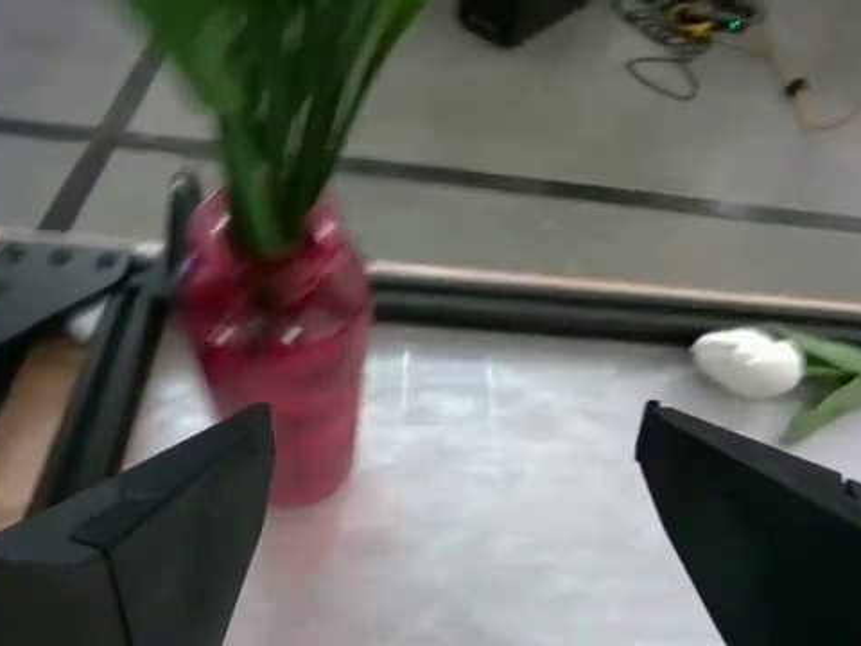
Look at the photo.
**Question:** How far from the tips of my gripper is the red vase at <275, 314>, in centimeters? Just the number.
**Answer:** 5.6

